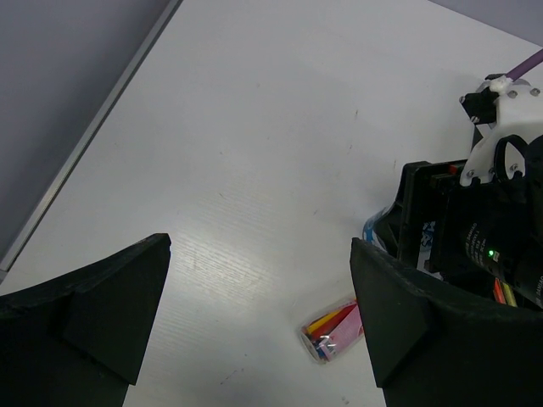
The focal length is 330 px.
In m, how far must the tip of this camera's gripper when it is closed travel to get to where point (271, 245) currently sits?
0.25

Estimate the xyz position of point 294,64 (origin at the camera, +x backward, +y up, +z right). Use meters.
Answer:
(-0.477, 0.203, 0.034)

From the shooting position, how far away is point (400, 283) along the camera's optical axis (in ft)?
0.30

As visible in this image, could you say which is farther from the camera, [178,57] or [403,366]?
[178,57]

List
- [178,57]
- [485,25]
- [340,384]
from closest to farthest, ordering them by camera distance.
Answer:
1. [340,384]
2. [178,57]
3. [485,25]

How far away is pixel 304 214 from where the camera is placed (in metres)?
0.41

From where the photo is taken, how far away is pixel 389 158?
450mm

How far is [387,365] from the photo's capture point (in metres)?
0.10

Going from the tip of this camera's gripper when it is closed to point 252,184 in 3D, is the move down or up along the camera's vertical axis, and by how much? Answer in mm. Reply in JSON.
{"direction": "up", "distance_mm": 44}

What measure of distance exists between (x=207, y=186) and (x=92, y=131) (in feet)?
0.54

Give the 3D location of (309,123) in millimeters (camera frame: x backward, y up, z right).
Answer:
(-451, 112, 51)

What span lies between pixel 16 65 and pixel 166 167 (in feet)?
0.57

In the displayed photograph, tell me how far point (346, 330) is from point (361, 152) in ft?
0.76

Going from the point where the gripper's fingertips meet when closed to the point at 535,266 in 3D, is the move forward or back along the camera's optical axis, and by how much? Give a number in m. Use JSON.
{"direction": "forward", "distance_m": 0.045}

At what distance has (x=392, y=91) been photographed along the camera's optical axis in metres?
0.48

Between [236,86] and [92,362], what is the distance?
419mm

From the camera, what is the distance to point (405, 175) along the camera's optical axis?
27.0 centimetres

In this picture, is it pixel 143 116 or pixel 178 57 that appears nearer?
pixel 143 116

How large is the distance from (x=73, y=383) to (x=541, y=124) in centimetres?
28.2

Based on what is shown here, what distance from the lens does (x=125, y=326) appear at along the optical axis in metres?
0.11

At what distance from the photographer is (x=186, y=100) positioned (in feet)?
1.44

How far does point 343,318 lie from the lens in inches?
13.36

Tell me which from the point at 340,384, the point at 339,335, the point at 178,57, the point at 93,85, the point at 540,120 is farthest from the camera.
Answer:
the point at 178,57

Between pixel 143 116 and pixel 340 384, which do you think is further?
pixel 143 116

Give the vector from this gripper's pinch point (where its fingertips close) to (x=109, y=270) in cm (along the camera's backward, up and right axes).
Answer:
(5.0, -0.2, -4.2)

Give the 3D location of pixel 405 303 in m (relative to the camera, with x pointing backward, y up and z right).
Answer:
(-0.088, -0.026, 0.035)

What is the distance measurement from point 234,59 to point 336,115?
6.43 inches
